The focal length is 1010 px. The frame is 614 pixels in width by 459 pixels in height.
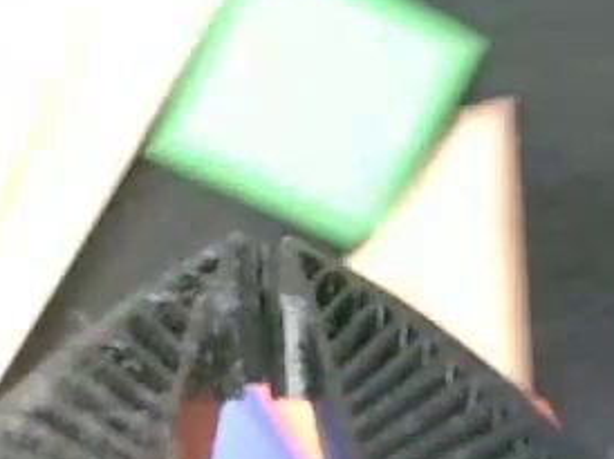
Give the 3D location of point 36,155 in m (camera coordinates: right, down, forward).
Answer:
(-0.042, -0.012, 0.161)

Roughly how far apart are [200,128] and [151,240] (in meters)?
0.023

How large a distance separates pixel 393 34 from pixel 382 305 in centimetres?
5.3

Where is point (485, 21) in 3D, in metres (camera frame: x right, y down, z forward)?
(0.029, -0.034, 0.164)

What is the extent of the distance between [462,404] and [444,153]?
0.066 m

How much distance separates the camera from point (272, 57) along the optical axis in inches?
5.96

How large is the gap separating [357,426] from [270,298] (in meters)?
0.035

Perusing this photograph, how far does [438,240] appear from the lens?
0.163 meters

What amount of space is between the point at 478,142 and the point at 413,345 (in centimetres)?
6.1

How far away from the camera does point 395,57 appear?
0.502 ft

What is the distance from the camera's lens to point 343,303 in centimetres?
11.8

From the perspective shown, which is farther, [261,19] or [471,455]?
[261,19]

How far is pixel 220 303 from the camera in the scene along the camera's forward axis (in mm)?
117

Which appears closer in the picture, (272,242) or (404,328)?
(404,328)

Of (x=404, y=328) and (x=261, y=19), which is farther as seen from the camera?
(x=261, y=19)

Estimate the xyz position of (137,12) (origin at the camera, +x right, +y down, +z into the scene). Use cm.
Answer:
(-2.7, -3.4, 15.8)

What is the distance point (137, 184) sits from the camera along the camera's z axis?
163 millimetres

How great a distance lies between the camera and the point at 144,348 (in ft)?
0.361

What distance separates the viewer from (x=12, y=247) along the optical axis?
0.535 ft

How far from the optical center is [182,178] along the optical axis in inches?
6.45
